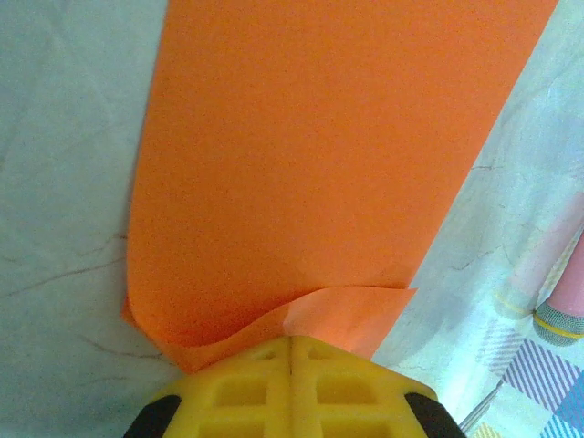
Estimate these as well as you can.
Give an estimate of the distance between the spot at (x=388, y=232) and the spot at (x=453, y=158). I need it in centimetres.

3.3 centimeters

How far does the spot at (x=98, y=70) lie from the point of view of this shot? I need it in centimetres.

4.1 centimeters

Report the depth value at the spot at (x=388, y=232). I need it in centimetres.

10.3 centimeters

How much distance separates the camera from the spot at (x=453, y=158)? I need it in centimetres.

11.1 centimeters

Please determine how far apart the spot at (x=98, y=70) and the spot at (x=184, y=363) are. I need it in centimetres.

5.4 centimeters

